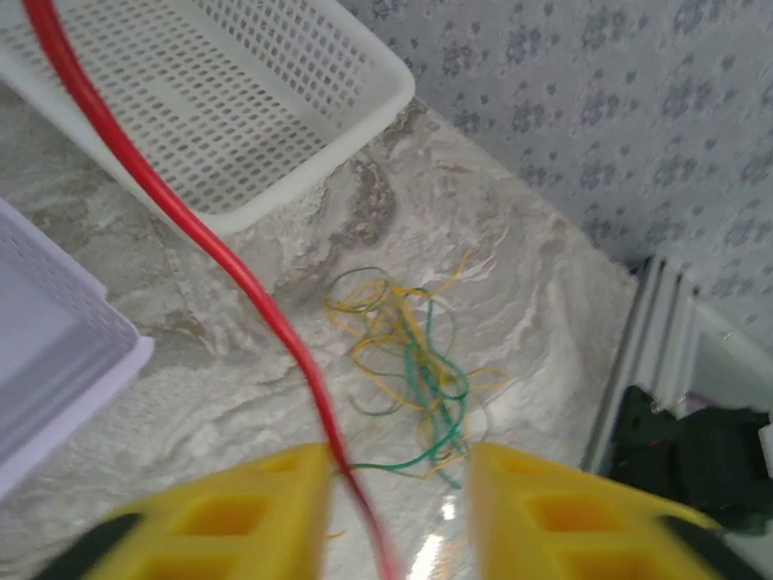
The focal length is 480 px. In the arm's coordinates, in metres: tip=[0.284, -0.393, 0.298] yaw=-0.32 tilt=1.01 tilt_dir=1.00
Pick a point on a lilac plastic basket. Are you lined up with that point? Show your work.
Lilac plastic basket: at (70, 351)
Where the gripper would land, going straight down: (249, 532)
Gap right in the picture ≈ -0.137 m
Gap up in the picture ≈ 0.107 m
Picture right, in the arm's axes = (cos(yaw), sin(yaw)) = (cos(-0.32), sin(-0.32)) = (0.949, -0.315)
Picture up, in the arm's axes = (-sin(yaw), cos(yaw)) = (0.315, 0.949)
Move = gap right × picture right + gap up × picture up = -0.137 × (0.949, -0.315) + 0.107 × (0.315, 0.949) = (-0.096, 0.145) m
New position = tip + move = (0.284, -0.393) + (-0.096, 0.145) = (0.188, -0.248) m
Distance to move = √((-0.096)² + 0.145²) = 0.174 m
Lined up (within 0.02 m)? 0.174 ≥ 0.02, so no
